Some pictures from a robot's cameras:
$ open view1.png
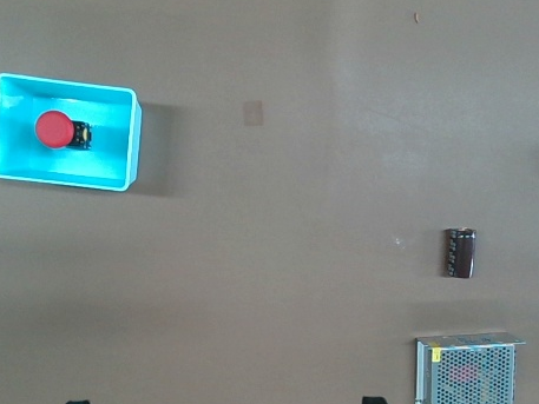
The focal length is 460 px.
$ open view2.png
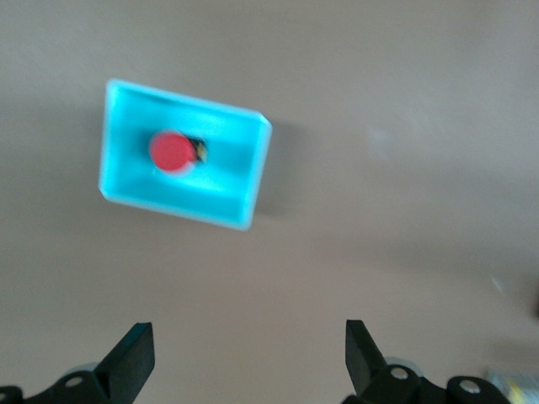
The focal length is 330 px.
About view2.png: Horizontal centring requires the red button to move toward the right.
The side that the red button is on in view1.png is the left.
